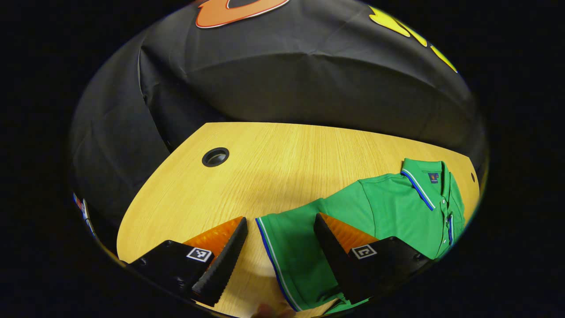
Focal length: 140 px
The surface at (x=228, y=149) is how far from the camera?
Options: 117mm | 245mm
245mm
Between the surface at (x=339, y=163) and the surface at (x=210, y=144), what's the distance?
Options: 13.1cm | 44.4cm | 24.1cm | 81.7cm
24.1cm
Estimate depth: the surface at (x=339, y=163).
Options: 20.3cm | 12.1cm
20.3cm
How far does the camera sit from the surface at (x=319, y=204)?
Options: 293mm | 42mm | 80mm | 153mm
153mm
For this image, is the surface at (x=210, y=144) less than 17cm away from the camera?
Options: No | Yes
No
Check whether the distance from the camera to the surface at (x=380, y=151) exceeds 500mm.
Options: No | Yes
No
